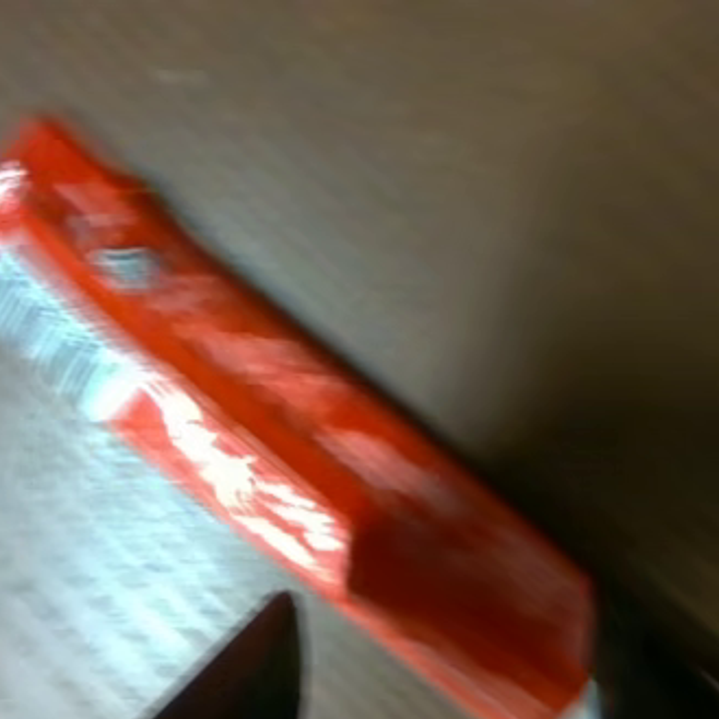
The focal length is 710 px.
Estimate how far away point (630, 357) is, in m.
0.11
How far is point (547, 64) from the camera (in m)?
0.10
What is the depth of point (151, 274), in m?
0.11
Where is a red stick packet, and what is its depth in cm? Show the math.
Pixel: (68, 269)
Edge pixels: (214, 511), (332, 357)
Apparent size = sqrt((332 - 214)**2 + (511 - 357)**2) = 194 px
Physical size ~ 3.1 cm
Distance from the camera = focal length * physical size / apparent size = 710 * 3.1 / 194 = 11.3 cm
